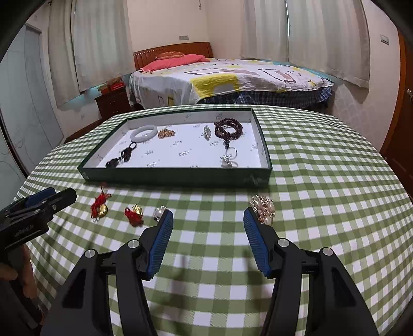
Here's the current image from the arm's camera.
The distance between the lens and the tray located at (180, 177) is 20.0 cm.
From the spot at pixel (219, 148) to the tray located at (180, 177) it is 10.4 cm.
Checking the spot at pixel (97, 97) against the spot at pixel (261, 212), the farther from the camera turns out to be the spot at pixel (97, 97).
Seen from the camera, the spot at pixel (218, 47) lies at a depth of 207.3 cm.
